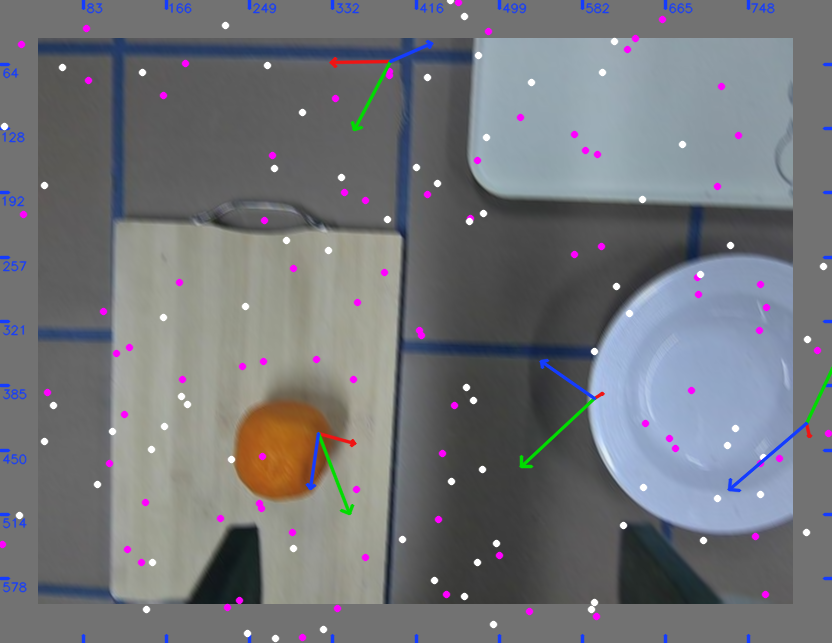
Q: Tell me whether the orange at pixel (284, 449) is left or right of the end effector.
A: Left
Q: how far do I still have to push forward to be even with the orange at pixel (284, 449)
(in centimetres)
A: 26.4 cm
